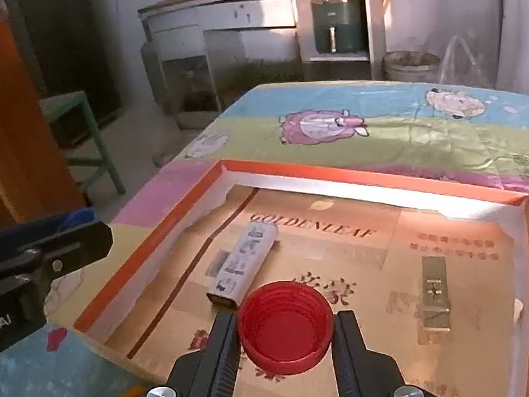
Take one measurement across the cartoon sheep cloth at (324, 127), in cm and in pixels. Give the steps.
Actual size ≈ 11.4 cm
Edges: (280, 127), (365, 127)
Size in pixels = 365 - 280 = 85 px
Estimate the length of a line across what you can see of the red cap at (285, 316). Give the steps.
Actual size ≈ 3.0 cm
Edges: (285, 281), (285, 375)
Size in pixels = 375 - 281 = 94 px
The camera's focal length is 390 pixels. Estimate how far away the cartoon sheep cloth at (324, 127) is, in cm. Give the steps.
Depth = focal length · actual size / size in pixels = 390 · 11.4 / 85 = 52.3 cm
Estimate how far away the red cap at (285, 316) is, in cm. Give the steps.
Depth = focal length · actual size / size in pixels = 390 · 3.0 / 94 = 12.4 cm
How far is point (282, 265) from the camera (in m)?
0.302
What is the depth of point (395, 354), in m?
0.227
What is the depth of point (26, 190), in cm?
30.2
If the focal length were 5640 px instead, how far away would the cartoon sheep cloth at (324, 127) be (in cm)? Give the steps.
Depth = focal length · actual size / size in pixels = 5640 · 11.4 / 85 = 756.4 cm
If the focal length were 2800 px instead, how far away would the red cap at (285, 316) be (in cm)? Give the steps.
Depth = focal length · actual size / size in pixels = 2800 · 3.0 / 94 = 89.4 cm
